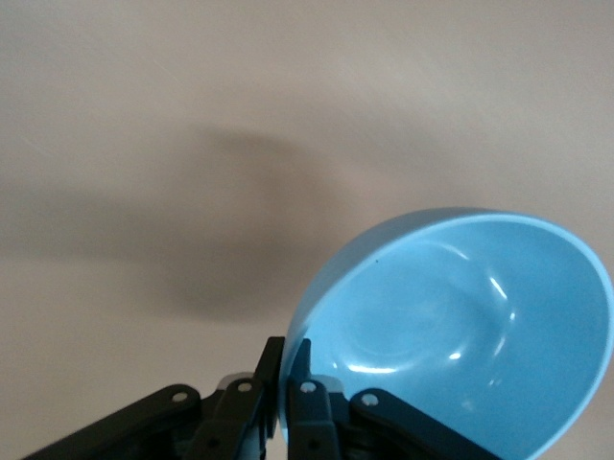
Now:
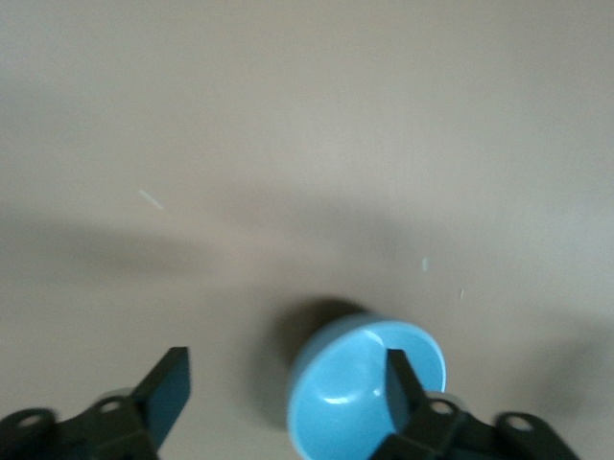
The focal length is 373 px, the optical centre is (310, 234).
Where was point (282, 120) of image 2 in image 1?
[528, 142]
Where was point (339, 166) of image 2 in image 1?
[568, 179]
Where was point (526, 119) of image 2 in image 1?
out of view
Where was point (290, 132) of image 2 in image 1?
[532, 153]
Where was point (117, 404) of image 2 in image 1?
on the gripper
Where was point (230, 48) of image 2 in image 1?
[497, 79]
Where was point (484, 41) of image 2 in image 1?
out of view
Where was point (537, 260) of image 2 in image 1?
out of view
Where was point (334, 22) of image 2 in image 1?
[597, 37]
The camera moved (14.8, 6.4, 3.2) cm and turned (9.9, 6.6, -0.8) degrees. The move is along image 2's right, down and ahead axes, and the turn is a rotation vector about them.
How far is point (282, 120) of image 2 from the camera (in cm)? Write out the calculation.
In image 1: (528, 142)
Lens distortion: small
With the camera's turn undone = (528, 142) rotated by (-9.9, -6.6, 0.8) degrees = (470, 214)
Shift in x = 470 − 282 = 188 px
Pixels from centre = 470 − 310 = 160 px
Depth = (focal length × move right − pixels from centre × move ahead) / shift = (373 × 14.8 − 160 × 3.2) / 188 = (5520.4 − 512) / 188 = 5008.4 / 188 = 26.6 cm
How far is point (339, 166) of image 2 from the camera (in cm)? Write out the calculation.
In image 1: (568, 179)
Lens distortion: small
With the camera's turn undone = (568, 179) rotated by (-9.9, -6.6, 0.8) degrees = (507, 248)
Shift in x = 507 − 339 = 168 px
Pixels from centre = 507 − 310 = 197 px
Depth = (focal length × move right − pixels from centre × move ahead) / shift = (373 × 14.8 − 197 × 3.2) / 168 = (5520.4 − 630.4) / 168 = 4890 / 168 = 29.1 cm
